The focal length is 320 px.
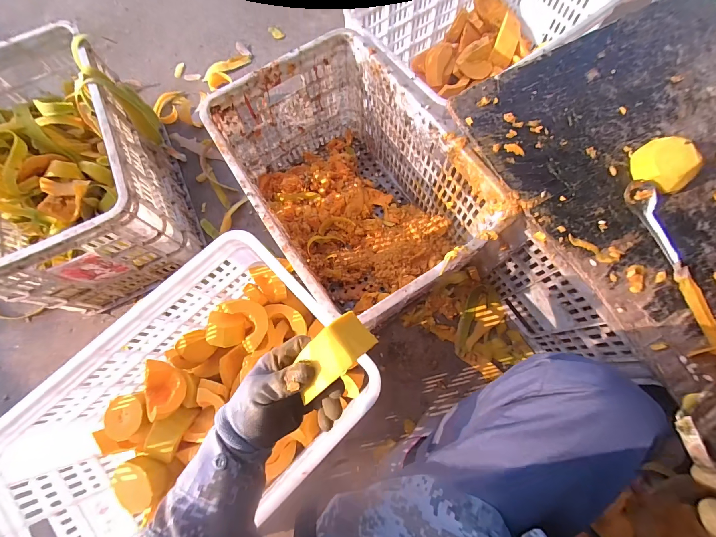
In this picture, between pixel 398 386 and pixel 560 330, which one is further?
pixel 398 386

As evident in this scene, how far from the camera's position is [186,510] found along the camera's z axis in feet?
0.948

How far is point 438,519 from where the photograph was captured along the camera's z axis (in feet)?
1.022

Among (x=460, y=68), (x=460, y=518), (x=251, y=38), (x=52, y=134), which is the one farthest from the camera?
(x=251, y=38)

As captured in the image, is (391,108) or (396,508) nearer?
(396,508)

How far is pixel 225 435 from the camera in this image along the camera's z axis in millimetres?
312

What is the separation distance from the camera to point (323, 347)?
0.307 m

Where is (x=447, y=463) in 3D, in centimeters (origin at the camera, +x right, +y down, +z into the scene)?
(9.8, 21.3, 34.9)

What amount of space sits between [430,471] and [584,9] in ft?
3.411

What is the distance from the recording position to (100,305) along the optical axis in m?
0.783

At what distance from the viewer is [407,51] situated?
907 millimetres

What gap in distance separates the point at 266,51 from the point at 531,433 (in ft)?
4.092

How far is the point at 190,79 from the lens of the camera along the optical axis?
3.361 feet

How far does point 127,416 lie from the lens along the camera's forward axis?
0.593 meters

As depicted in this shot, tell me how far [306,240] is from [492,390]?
0.512 metres

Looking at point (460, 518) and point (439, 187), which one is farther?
point (439, 187)

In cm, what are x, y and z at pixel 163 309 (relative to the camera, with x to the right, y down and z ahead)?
(-32.2, 6.8, 52.5)

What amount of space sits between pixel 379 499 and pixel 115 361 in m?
0.485

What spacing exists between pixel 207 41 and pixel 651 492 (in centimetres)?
160.3

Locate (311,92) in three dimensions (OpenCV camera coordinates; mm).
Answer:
(-107, -403, 725)

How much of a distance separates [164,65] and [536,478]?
1408 mm

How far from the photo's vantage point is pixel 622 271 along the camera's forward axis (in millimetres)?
465

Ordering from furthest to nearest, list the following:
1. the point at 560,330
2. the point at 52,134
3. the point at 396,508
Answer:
the point at 52,134
the point at 560,330
the point at 396,508
